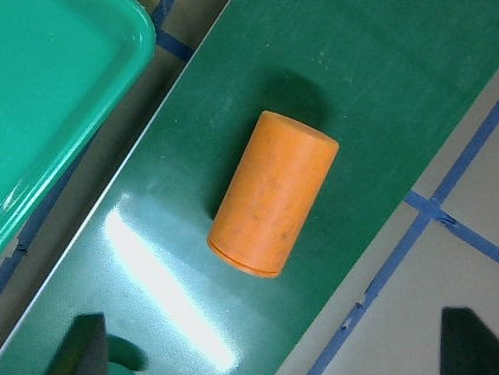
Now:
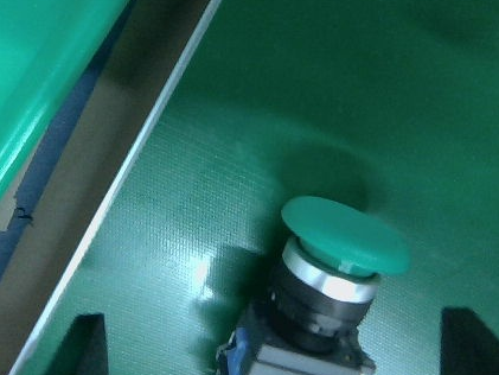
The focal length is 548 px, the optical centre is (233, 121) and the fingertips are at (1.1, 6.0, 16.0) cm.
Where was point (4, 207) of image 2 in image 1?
[12, 243]
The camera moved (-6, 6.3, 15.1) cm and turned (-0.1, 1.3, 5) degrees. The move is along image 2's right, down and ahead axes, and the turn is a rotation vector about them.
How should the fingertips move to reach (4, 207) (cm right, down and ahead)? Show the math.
Match in image 1: (12, 243)
Lens distortion: small
With the camera's turn undone = (12, 243) rotated by (0.1, -1.3, -5) degrees = (9, 263)
Parallax in y = 263 − 207 = 56 px
Pixels from centre = 263 − 121 = 142 px
Depth = (focal length × move down − pixels from centre × move ahead) ÷ parallax = (548 × 6.3 − 142 × 15.1) ÷ 56 = (3452.4 − 2144.2) ÷ 56 = 1308.2 ÷ 56 = 23.4 cm
Right of the camera = (x − centre x) × depth ÷ focal length = (4 − 233) × 23.4 ÷ 548 = -9.8 cm
Down from the camera = (y − centre y) × depth ÷ focal length = (207 − 121) × 23.4 ÷ 548 = 3.7 cm
From the fingertips = (right, down, depth) − fingertips = (-9.8, 3.7, 23.4) − (1.1, 6.0, 16.0) = (-10.9, -2.3, 7.4) cm
Would closing now pinch that exact spot? no
